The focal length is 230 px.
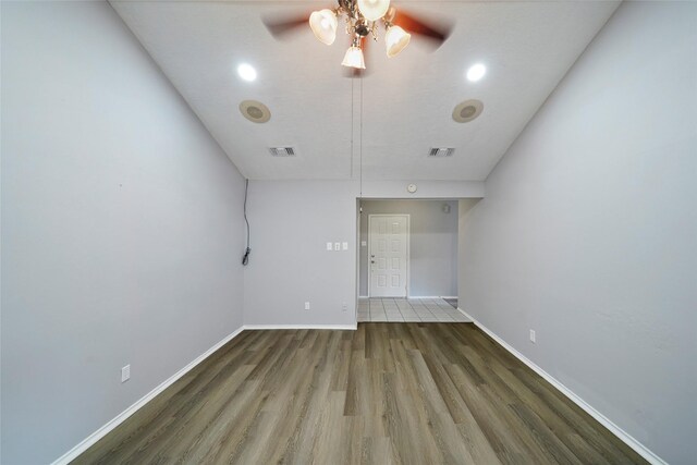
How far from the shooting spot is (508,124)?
2.54 meters

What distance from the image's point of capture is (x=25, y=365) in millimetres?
1217

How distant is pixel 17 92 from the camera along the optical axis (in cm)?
119

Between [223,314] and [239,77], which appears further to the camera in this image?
[223,314]

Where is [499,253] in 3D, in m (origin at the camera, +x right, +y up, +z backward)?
(2.04, -0.28, -3.07)

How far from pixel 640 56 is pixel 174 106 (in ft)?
12.1

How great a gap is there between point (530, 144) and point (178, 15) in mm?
3446

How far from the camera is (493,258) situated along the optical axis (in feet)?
10.5

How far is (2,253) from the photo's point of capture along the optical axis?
1.14 metres

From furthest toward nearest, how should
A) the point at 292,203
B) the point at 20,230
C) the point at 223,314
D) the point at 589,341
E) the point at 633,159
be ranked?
the point at 292,203 > the point at 223,314 > the point at 589,341 > the point at 633,159 > the point at 20,230

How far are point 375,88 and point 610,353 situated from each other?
9.55 feet

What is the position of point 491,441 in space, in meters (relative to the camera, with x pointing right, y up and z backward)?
(0.97, -1.41, -1.54)

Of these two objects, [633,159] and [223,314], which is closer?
[633,159]

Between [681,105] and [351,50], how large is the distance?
1.99 meters

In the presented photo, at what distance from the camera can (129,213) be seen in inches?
69.4

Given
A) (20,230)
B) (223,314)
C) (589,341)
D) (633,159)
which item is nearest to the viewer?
(20,230)

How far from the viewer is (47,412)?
4.25 ft

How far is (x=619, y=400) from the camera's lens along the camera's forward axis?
1612 mm

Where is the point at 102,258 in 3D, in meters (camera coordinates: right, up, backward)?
(-1.72, -0.18, -1.59)

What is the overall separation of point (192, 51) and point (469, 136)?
9.52 ft

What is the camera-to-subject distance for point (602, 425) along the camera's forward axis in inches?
66.1

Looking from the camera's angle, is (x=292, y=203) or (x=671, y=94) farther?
(x=292, y=203)

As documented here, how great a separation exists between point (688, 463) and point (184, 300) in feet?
12.3
